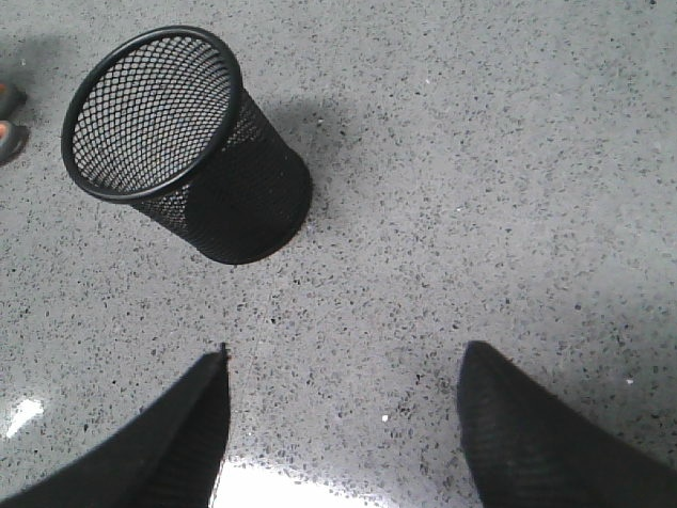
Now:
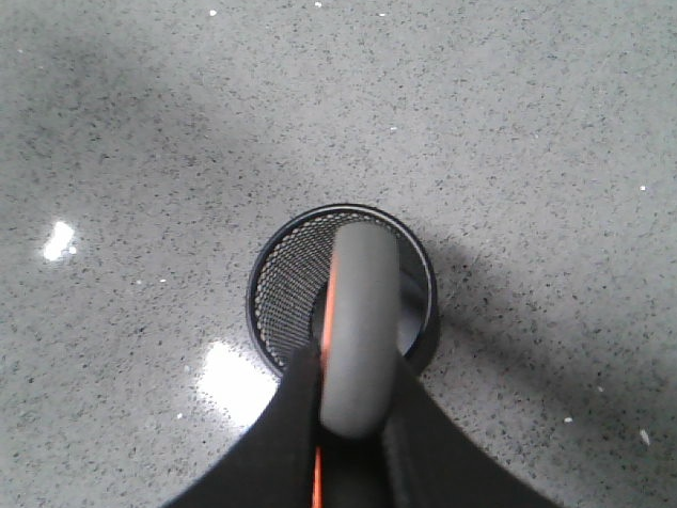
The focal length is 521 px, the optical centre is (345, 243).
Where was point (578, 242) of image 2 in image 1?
[405, 50]
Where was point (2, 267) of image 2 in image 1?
out of view
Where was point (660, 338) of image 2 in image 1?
[504, 89]
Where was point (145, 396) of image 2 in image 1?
[43, 369]
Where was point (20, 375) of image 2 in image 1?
out of view
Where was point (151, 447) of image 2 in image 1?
[60, 415]
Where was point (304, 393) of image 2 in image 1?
on the gripper
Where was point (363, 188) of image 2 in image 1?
hidden
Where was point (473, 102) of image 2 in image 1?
out of view
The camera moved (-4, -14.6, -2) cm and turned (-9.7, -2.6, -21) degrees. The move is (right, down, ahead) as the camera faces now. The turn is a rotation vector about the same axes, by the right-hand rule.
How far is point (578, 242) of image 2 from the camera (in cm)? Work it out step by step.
Match in image 1: (405, 50)
Lens distortion: small
Without the rotation = (405, 50) rotated by (9.7, 2.6, 21) degrees = (522, -15)
Shift in y = -15 - 242 = -257 px
Pixels from centre = -15 - 243 = -258 px
Depth = (focal length * move down - pixels from centre * move ahead) / shift = (521 * (-14.6) - (-258) * (-2)) / (-257) = (-7606.6 - 516) / (-257) = -8122.6 / (-257) = 31.6 cm
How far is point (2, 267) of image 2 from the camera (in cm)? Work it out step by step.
Match in image 1: out of view, so can't triangulate
Depth ~ 40.2 cm
